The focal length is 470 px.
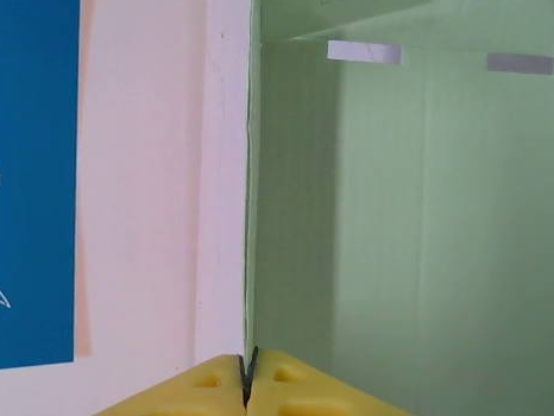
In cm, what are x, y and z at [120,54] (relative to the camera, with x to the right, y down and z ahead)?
(-15.8, -15.6, 46.0)

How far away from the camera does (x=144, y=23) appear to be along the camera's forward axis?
18.39 inches

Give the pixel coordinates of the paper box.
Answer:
[430,253]

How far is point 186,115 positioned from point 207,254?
0.149 metres

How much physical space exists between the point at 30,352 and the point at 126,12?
1.160 feet

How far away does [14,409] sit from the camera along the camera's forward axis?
44.0 centimetres

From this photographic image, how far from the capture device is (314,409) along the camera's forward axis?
7.2 cm

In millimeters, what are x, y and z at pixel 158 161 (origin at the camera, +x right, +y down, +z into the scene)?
(-124, -49, 483)

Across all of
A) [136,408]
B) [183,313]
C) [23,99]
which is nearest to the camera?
[136,408]

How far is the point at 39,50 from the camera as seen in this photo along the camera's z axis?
0.429m

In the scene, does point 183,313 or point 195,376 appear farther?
point 183,313

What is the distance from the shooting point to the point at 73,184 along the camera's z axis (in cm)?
45.0

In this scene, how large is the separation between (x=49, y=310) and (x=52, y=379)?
0.234ft

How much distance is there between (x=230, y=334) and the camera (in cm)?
40.9

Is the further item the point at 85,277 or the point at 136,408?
the point at 85,277

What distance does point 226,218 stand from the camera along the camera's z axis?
0.419 meters

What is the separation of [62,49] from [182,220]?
8.19 inches

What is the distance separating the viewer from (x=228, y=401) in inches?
2.83
